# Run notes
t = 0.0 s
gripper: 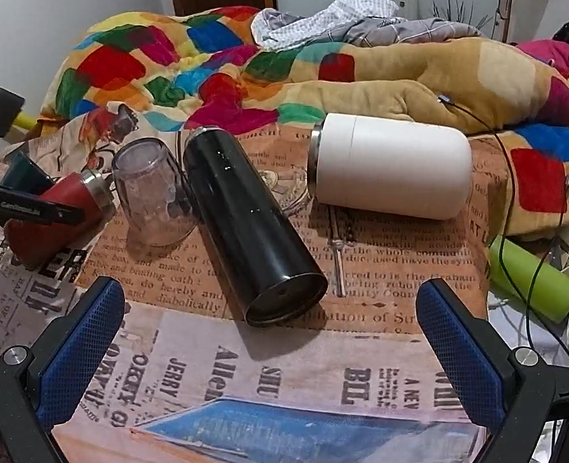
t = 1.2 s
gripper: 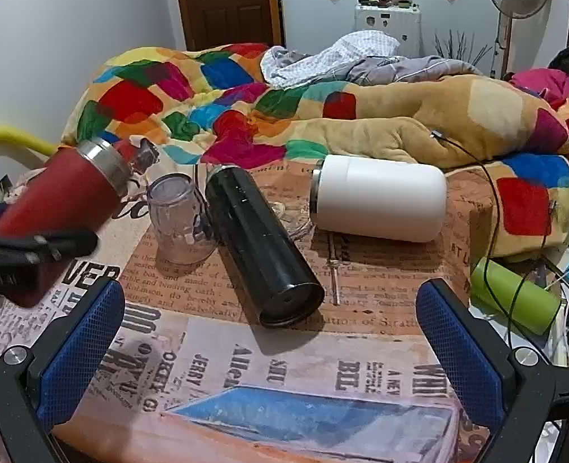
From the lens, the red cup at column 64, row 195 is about 18.6 centimetres away.
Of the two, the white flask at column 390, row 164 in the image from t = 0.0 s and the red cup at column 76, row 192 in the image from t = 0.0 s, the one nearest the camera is the white flask.
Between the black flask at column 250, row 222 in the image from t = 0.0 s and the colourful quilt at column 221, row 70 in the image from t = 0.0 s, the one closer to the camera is the black flask.
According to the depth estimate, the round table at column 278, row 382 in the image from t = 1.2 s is 28.1 centimetres from the camera.
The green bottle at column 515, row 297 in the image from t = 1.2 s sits 42.9 centimetres from the camera.
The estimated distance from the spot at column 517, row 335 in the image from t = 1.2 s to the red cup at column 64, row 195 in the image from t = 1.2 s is 57.5 centimetres.
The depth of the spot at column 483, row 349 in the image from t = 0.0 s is 8.0 centimetres.
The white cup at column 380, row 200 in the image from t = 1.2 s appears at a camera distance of 33.0 centimetres.
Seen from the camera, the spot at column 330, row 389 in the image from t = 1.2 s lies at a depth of 27.2 centimetres.
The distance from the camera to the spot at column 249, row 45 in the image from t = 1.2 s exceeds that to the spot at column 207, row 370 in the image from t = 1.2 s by 78.5 centimetres.
